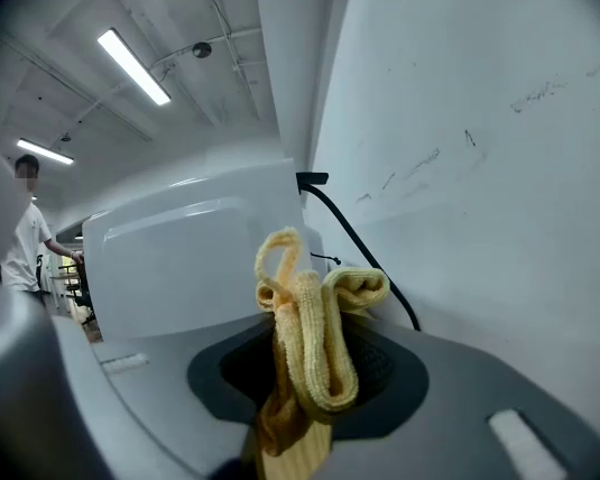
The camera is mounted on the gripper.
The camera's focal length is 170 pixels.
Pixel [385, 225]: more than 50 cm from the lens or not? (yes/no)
No
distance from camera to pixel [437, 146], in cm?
The depth is 11.5 cm.
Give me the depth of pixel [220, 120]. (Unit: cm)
Somewhere near 257.4 cm.
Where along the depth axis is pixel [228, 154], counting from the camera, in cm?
263.3 cm or so.
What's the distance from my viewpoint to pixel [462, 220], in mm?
The camera is 107 mm from pixel [462, 220].
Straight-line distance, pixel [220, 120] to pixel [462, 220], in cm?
366.0 cm
